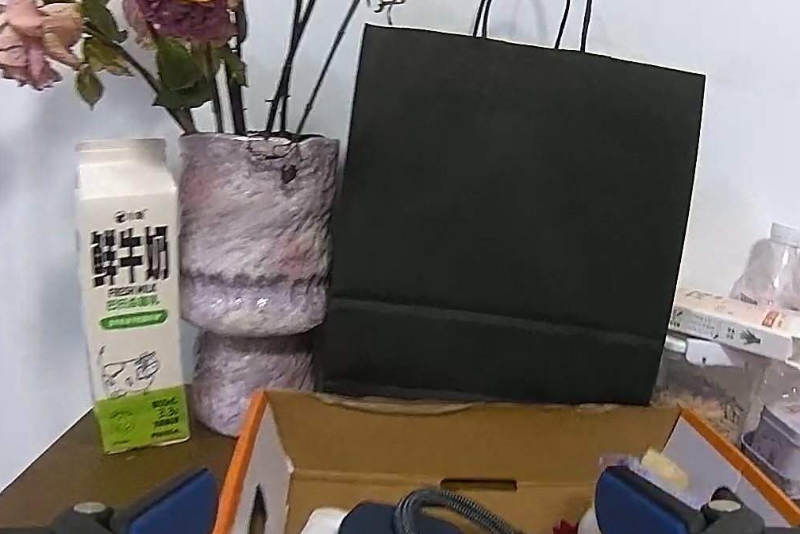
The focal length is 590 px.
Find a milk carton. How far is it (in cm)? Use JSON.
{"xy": [129, 305], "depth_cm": 39.2}
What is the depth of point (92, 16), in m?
0.357
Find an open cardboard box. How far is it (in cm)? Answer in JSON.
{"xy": [475, 432], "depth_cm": 41.9}
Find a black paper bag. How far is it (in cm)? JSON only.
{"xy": [514, 226], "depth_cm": 40.9}
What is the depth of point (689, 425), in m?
0.418
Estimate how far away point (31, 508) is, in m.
0.332
